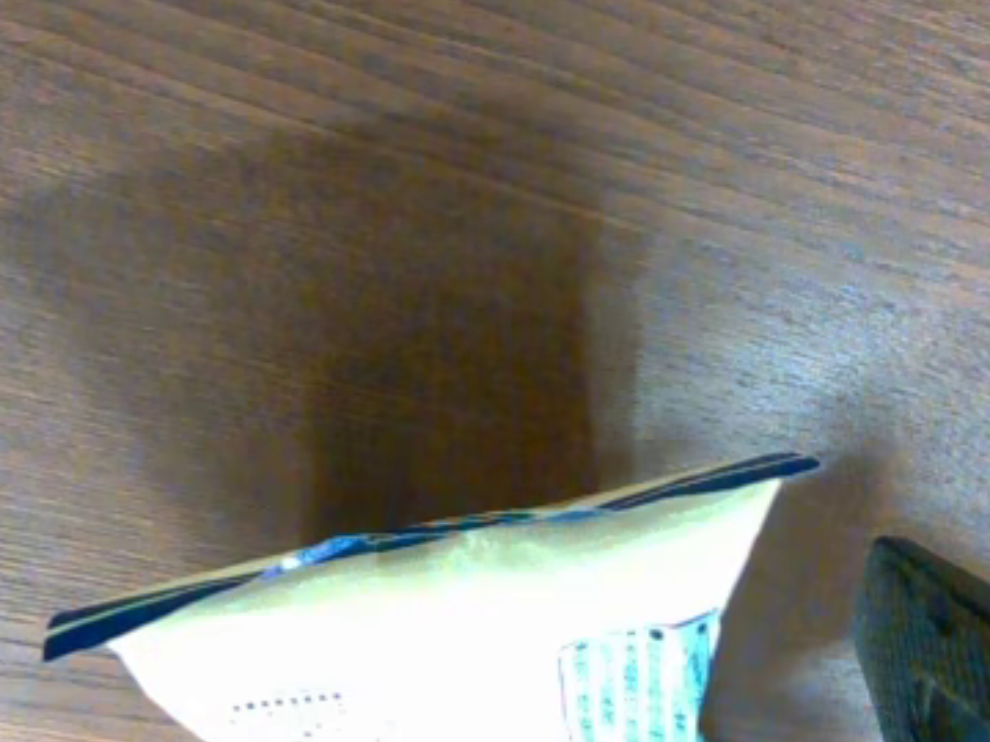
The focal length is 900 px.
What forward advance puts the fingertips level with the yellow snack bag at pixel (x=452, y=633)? roughly 46 millimetres
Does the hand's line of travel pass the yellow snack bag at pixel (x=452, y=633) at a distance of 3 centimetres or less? no
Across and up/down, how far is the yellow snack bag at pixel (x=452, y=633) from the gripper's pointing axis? right 5 millimetres, down 57 millimetres
